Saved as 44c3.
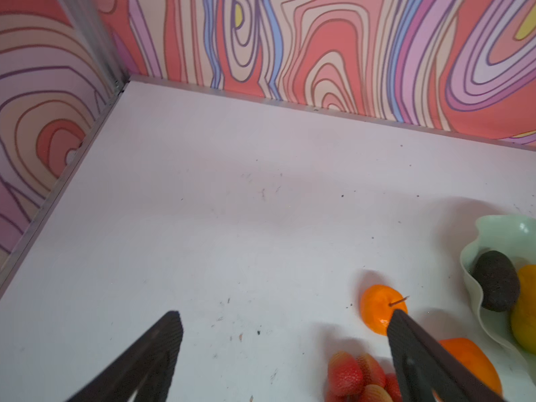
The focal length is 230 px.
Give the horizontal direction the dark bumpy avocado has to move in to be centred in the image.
left
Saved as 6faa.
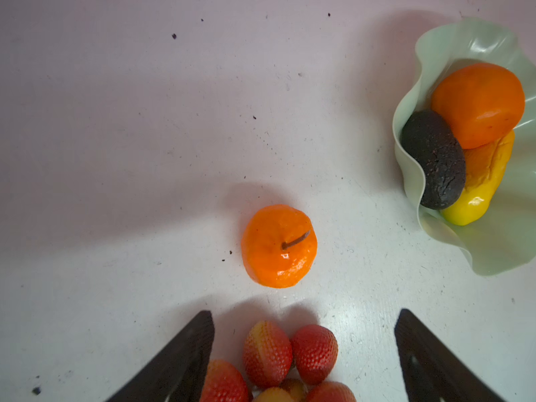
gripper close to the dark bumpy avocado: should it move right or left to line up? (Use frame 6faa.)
right
